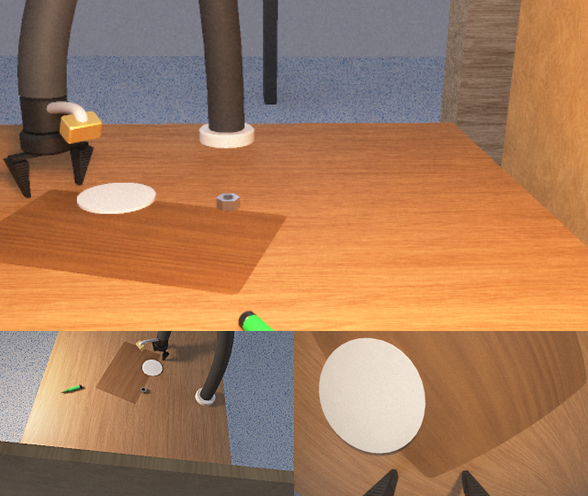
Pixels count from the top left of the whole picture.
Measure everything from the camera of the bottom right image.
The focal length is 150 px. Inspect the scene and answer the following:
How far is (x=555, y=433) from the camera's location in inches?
4.83

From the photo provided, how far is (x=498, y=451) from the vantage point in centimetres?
12.9

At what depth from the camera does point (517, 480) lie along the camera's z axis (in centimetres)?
14.9

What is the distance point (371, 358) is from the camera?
90 millimetres

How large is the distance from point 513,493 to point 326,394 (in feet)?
0.790

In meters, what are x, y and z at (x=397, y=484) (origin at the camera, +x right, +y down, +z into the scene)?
(-0.049, 0.080, 0.147)

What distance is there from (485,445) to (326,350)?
0.162m

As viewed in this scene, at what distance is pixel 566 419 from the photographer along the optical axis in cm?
11.6

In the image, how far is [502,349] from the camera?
0.092 metres

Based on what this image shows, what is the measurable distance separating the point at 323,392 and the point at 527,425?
0.183m

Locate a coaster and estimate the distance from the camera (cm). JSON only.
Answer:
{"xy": [372, 395], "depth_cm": 10.1}

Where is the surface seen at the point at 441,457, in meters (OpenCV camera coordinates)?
(0.001, 0.040, 0.130)

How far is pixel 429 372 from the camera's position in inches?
3.91

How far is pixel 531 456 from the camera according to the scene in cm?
13.4
